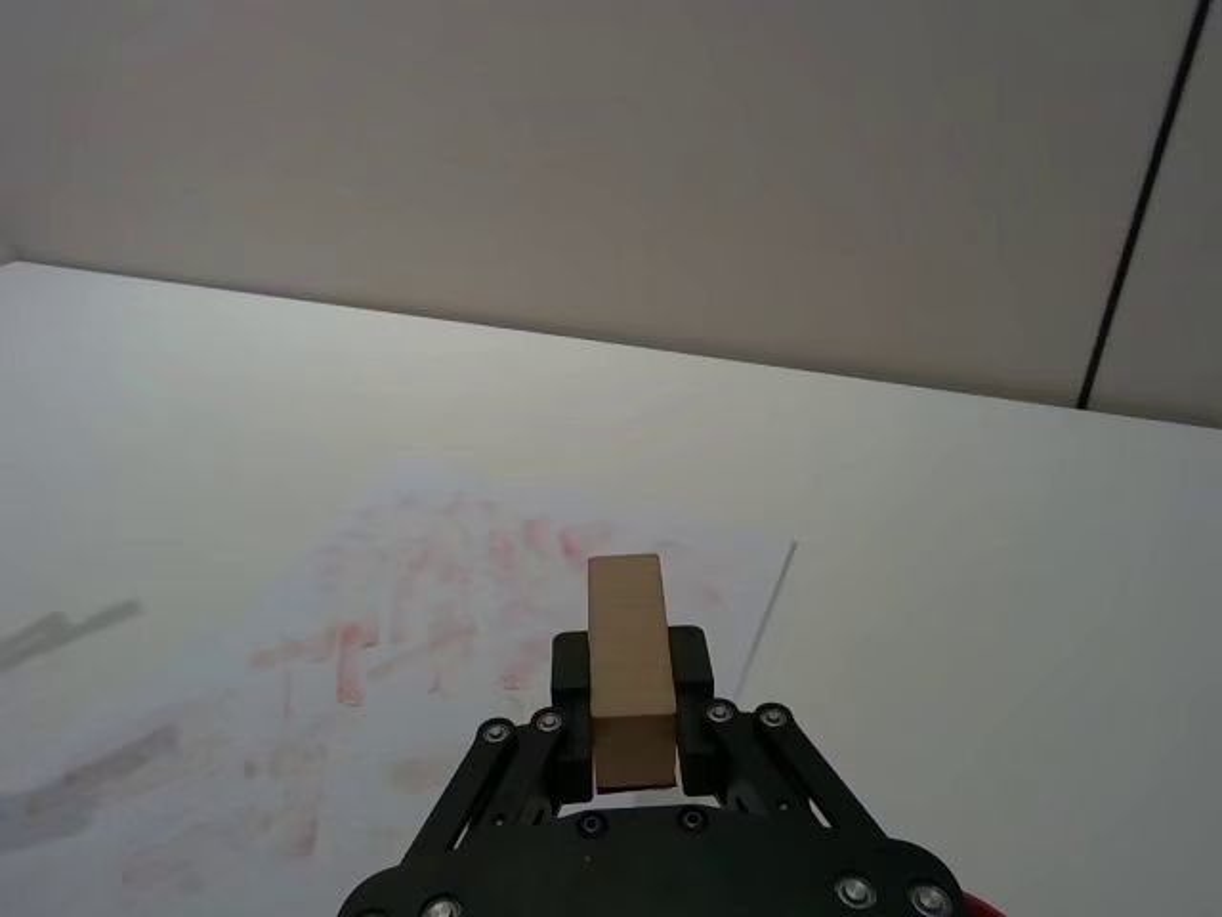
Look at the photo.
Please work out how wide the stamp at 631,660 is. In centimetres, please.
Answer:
The stamp at 631,660: about 1.8 centimetres.
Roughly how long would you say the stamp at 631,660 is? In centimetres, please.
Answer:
Maybe 5.3 centimetres.
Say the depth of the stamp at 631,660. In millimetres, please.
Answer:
Maybe 166 millimetres.
